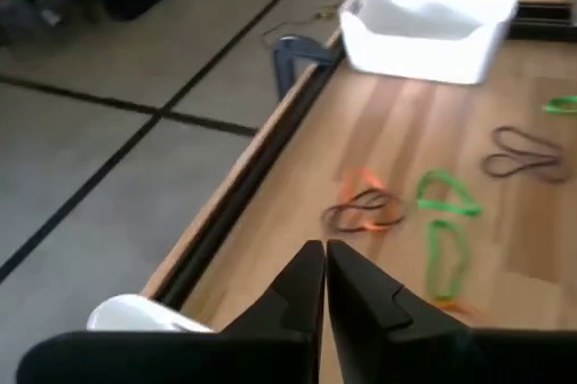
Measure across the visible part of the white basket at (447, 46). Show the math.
Physical span ≈ 18.6 cm
Edge pixels: (343, 34), (504, 34)
Span in the image = 504 - 343 = 161 px
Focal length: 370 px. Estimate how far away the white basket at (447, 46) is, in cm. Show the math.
Distance = focal length · physical span / span in the image = 370 · 18.6 / 161 = 42.7 cm
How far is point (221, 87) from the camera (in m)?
2.13
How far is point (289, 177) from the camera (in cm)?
39.7
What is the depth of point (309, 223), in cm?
35.4
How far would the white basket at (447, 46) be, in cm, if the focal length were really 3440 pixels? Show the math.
Distance = focal length · physical span / span in the image = 3440 · 18.6 / 161 = 397.4 cm
